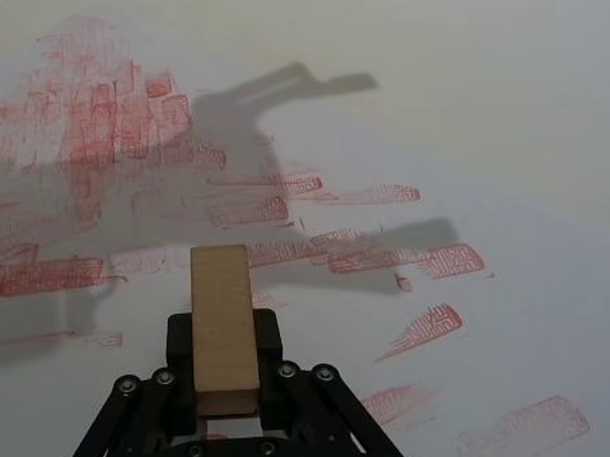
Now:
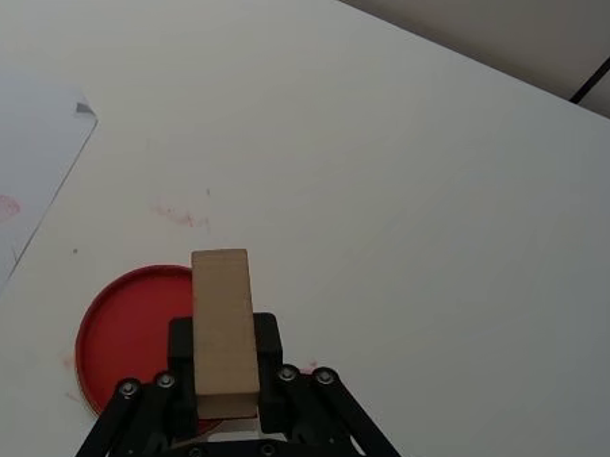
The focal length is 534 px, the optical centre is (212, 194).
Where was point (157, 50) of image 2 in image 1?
out of view
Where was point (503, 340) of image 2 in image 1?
out of view
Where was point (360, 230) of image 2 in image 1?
out of view
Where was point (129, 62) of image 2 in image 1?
out of view
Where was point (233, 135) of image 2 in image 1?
out of view
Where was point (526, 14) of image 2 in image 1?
out of view
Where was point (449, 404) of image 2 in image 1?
out of view
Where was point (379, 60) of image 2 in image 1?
out of view
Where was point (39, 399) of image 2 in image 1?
out of view
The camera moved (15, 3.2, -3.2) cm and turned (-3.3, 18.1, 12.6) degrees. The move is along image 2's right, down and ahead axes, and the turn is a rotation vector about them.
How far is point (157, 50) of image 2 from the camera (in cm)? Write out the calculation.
Match in image 1: out of view, so can't triangulate
Depth ≈ 28.1 cm
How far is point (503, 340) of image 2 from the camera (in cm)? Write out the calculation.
Match in image 1: out of view, so can't triangulate
Depth ≈ 22.6 cm
